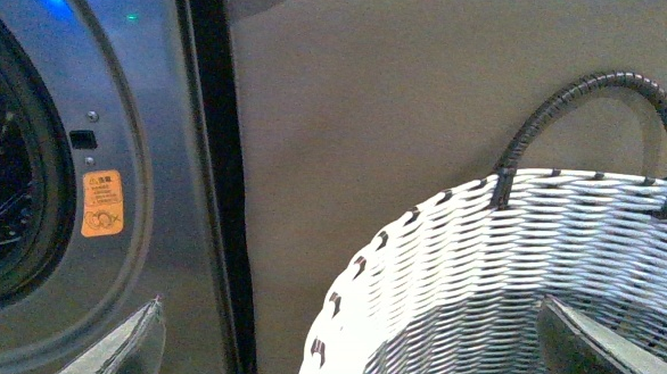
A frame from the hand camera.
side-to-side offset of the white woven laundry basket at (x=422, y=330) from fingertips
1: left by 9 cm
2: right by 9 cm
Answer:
2: right by 9 cm
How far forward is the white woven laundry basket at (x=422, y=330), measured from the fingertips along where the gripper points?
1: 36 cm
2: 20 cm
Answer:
2: 20 cm
